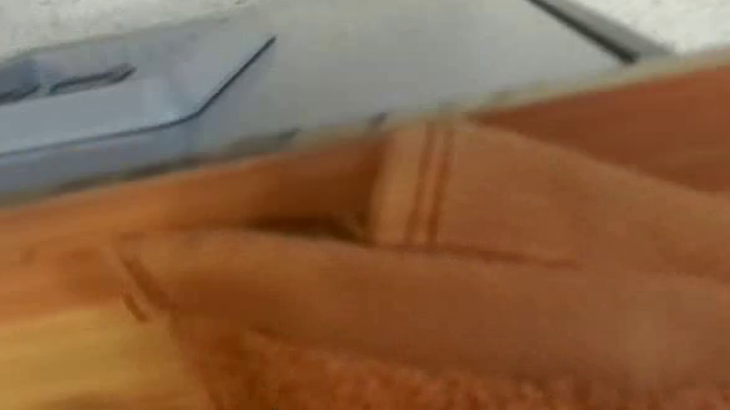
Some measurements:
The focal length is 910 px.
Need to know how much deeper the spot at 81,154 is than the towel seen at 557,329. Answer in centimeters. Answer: 9.6 cm.
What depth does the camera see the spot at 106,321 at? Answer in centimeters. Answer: 13.1 cm.
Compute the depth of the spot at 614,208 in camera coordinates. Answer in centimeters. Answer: 12.3 cm.
